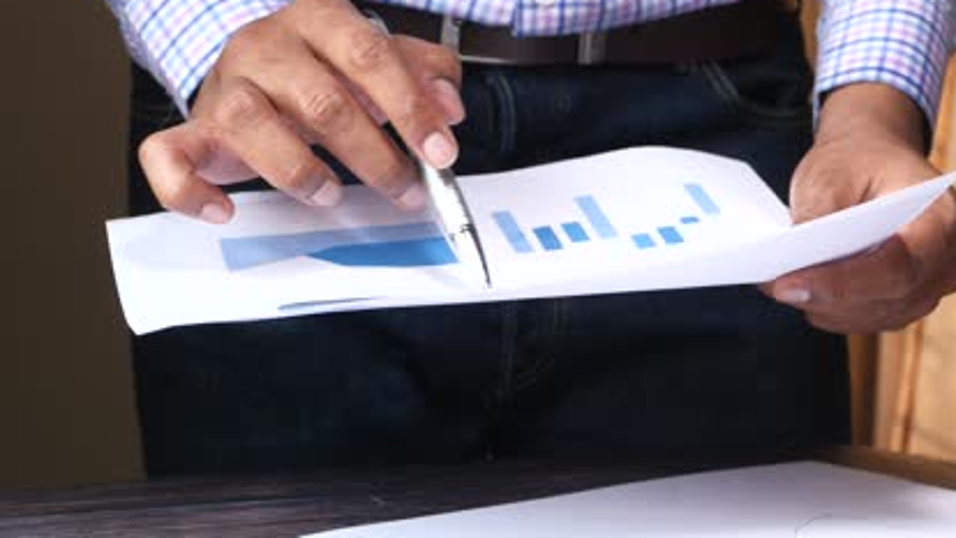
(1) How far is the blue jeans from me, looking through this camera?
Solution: About 1057mm
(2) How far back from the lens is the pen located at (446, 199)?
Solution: About 893mm
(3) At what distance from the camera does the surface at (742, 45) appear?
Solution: About 1122mm
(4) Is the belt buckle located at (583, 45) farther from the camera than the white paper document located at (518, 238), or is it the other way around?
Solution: The belt buckle
